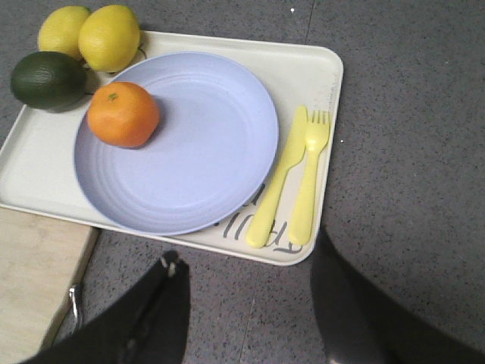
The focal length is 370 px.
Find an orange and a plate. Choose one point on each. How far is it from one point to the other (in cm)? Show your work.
Orange: at (123, 113), depth ≈ 38.2 cm
Plate: at (206, 159), depth ≈ 41.7 cm
Offset across the image ≈ 9.3 cm
Depth offset = 41.7 - 38.2 = 3.5 cm
Straight-line distance = sqrt(offset across the image^2 + depth offset^2) = sqrt(9.3^2 + 3.5^2) = 9.9 cm
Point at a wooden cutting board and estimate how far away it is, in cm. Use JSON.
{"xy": [44, 250], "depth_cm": 38.3}
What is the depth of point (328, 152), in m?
0.392
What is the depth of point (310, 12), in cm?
49.2
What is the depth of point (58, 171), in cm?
43.5
